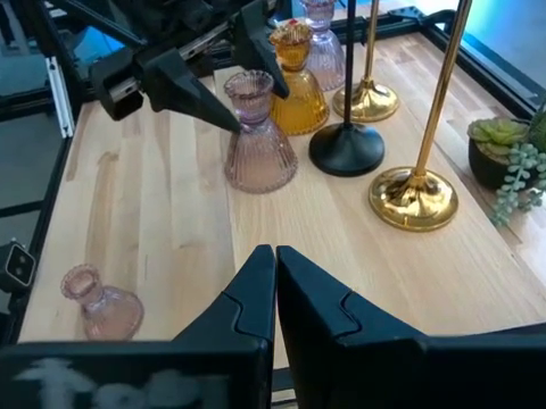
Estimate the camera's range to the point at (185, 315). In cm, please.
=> Roughly 41.5 cm.
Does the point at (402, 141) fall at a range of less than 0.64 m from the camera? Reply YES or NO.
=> YES.
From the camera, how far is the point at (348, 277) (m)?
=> Estimated at 0.267 m.
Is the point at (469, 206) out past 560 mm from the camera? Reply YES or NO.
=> NO.
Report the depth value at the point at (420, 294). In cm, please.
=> The depth is 25.4 cm.
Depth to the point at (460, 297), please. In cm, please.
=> Its depth is about 25.0 cm.
